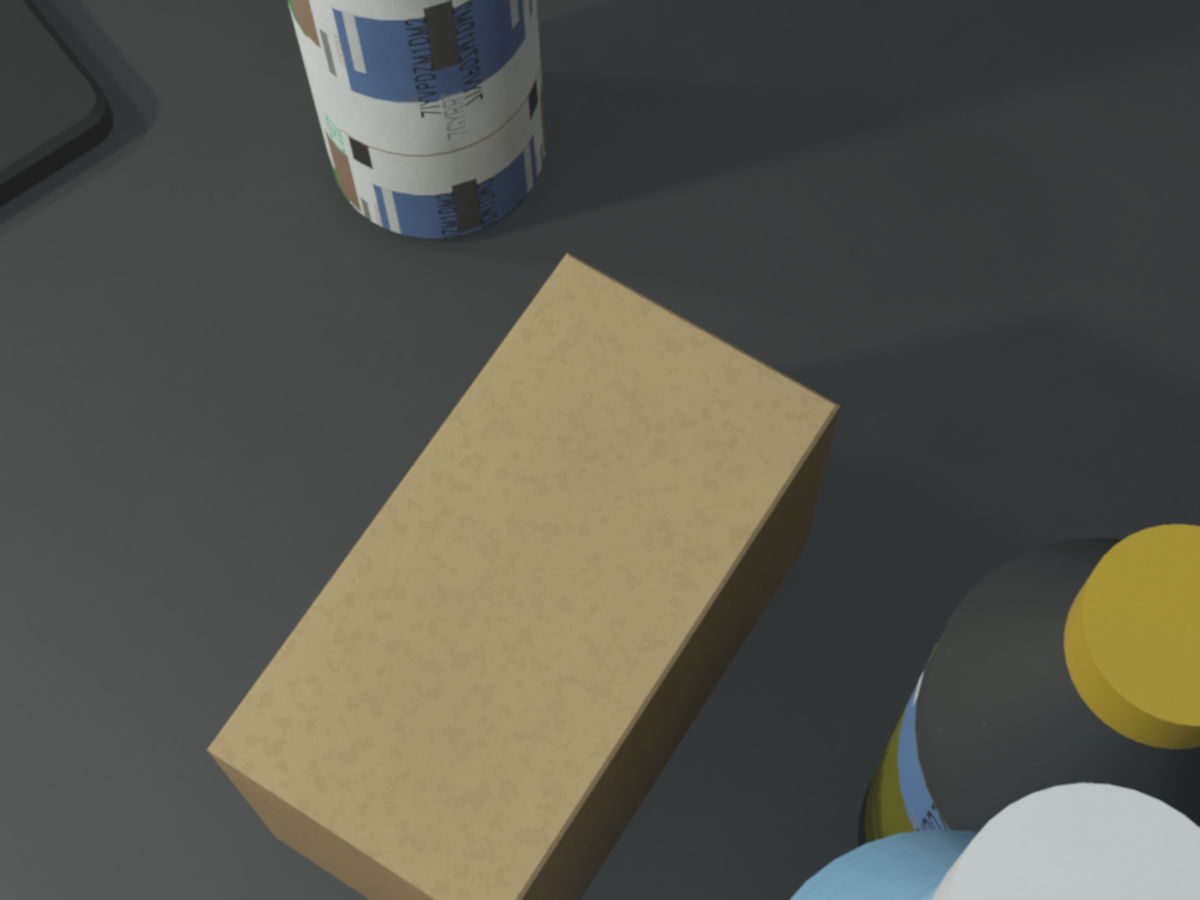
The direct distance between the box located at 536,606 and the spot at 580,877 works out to 2.7 inches.
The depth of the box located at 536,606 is 14.4 inches.
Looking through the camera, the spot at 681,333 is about 15.3 inches away.
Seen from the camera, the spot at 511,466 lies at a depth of 14.9 inches.
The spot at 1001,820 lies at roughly 7.8 inches from the camera.
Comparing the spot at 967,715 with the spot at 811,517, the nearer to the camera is the spot at 967,715.
